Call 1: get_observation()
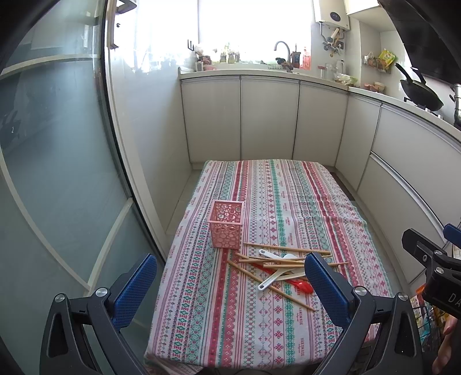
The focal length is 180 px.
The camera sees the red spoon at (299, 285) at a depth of 0.356 metres.
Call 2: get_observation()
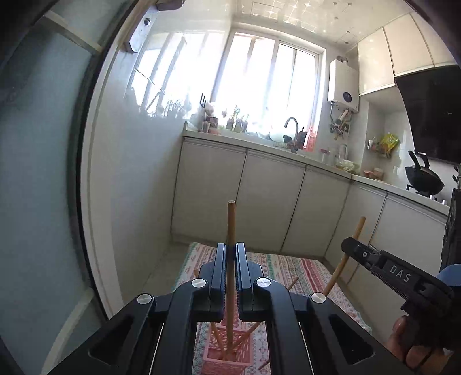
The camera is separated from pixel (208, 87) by 1.340 metres.
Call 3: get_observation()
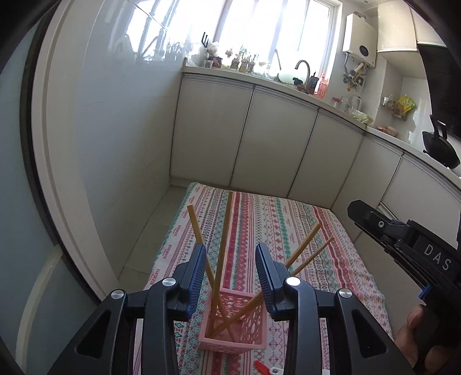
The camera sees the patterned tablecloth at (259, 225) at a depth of 0.515 metres.
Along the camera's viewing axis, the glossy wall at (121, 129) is 0.436 metres out.
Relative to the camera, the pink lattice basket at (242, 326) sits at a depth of 0.247 metres.
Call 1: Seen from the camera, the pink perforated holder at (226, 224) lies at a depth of 0.392 metres.
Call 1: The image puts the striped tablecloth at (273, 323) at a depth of 0.296 metres.
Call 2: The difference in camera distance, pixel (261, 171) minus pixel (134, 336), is 1.054 metres.
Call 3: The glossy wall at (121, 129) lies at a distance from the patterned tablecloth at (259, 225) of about 0.516 metres.
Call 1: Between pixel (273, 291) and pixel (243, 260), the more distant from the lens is pixel (243, 260).
